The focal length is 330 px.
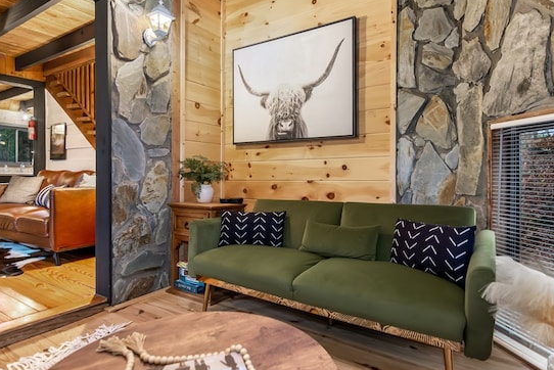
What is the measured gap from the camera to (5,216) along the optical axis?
12.8 feet

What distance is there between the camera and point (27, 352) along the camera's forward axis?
195 cm

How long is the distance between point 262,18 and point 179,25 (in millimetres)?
782

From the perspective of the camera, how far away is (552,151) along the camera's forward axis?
1666 mm

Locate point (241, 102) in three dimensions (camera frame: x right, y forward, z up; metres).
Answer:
(-0.35, 3.29, 0.82)

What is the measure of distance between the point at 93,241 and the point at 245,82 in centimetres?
242

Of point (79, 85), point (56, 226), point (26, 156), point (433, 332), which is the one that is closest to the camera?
point (433, 332)

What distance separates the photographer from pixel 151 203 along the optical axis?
2.86 m

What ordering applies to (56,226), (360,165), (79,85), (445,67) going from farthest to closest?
(79,85), (56,226), (360,165), (445,67)

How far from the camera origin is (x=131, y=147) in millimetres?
2665

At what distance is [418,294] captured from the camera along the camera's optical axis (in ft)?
5.11

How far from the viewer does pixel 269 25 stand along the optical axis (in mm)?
3151

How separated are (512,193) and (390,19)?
1557mm

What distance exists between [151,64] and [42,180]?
285 cm

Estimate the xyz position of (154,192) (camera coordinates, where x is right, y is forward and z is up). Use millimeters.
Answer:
(-1053, 2883, -65)

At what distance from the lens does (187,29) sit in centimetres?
312

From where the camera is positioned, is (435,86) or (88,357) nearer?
(88,357)

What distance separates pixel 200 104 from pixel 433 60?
210 cm

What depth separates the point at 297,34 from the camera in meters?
2.94

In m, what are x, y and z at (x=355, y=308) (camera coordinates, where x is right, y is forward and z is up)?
(0.40, 1.68, -0.63)

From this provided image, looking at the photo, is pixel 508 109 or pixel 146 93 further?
pixel 146 93

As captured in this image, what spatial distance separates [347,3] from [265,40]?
829 millimetres
